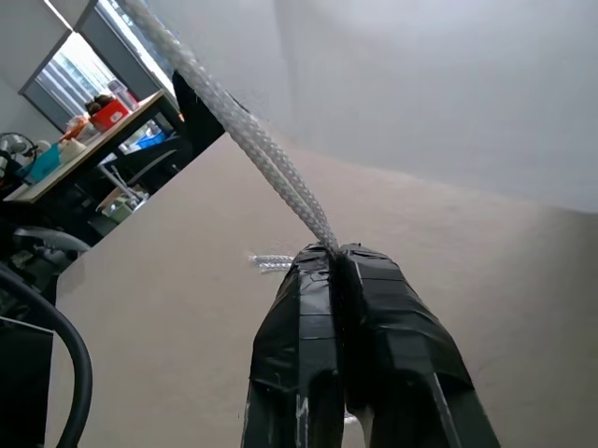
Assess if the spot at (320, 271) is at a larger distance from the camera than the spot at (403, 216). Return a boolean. false
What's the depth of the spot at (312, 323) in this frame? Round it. 6 centimeters
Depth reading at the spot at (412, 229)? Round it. 25 centimeters
